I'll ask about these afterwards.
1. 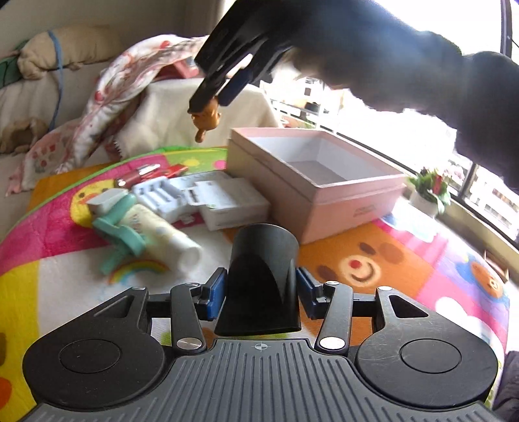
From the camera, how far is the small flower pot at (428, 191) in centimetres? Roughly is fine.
Its depth is about 138 cm.
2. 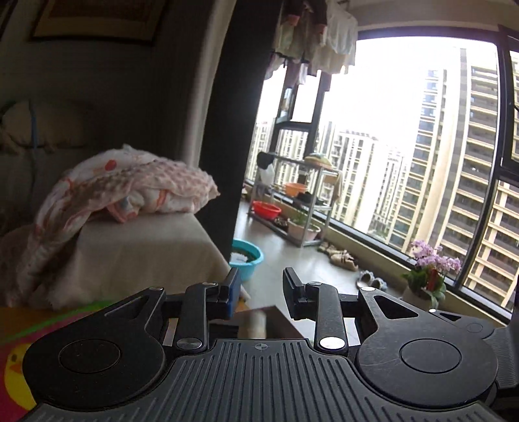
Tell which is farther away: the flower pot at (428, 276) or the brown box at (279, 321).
The farther one is the flower pot.
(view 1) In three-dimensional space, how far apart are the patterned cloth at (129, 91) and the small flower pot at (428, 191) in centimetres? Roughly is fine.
My estimate is 174 cm.
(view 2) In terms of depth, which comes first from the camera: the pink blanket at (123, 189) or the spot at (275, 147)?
The pink blanket at (123, 189) is the nearer one.
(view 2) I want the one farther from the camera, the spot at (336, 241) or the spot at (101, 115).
It's the spot at (336, 241).
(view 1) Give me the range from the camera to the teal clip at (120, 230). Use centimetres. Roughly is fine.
Looks like 18 cm.
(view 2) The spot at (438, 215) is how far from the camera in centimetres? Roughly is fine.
Depth: 164 cm.
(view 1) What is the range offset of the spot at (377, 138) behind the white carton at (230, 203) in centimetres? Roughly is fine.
It's 187 cm farther away.
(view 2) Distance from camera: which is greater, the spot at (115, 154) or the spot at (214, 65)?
The spot at (214, 65), by depth.
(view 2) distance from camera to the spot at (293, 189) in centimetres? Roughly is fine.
237 cm or so.
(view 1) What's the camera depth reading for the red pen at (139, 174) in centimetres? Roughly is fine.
Roughly 29 cm from the viewpoint.
